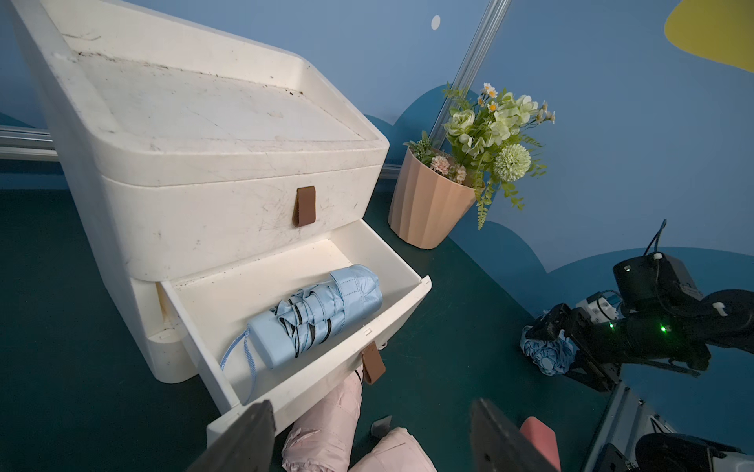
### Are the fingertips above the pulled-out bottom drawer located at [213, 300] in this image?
No.

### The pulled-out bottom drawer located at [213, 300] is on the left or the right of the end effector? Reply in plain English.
To reach the pulled-out bottom drawer located at [213, 300], the hand has to go left.

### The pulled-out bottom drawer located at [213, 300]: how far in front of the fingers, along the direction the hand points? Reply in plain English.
The axial distance from the jaws to the pulled-out bottom drawer located at [213, 300] is 0.163 metres.

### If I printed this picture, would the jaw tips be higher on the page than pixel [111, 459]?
Yes.

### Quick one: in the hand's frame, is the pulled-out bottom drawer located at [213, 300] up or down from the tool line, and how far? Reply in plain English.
The TCP, moving up or down in gripper coordinates to center on the pulled-out bottom drawer located at [213, 300], needs to go 0.079 metres down.

